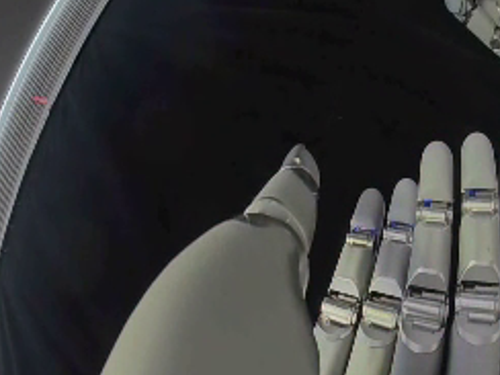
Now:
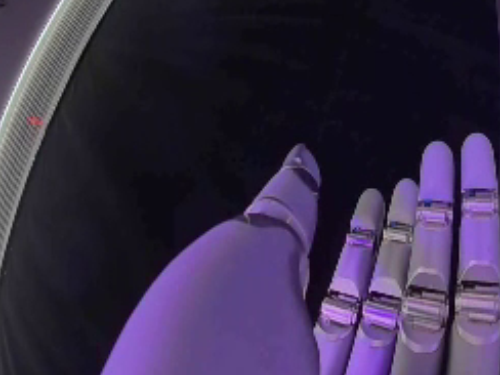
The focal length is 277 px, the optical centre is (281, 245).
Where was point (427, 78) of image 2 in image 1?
[430, 83]
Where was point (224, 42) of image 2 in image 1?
[232, 32]
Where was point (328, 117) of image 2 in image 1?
[333, 115]
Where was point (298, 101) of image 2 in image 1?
[303, 96]
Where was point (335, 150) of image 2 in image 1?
[338, 147]
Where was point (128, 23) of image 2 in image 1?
[135, 7]
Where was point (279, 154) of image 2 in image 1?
[280, 153]
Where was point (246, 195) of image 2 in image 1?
[250, 190]
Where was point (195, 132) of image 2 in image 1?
[201, 120]
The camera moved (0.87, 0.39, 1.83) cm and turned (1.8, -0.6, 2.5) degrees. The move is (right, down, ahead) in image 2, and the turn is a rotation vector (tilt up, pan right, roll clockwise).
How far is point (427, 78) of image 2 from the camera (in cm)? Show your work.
Match in image 1: (430, 83)
Lens distortion: too large to triangulate
Depth ≈ 55.4 cm
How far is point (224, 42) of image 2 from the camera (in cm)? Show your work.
Match in image 1: (232, 32)
Lens distortion: too large to triangulate
Depth ≈ 73.9 cm
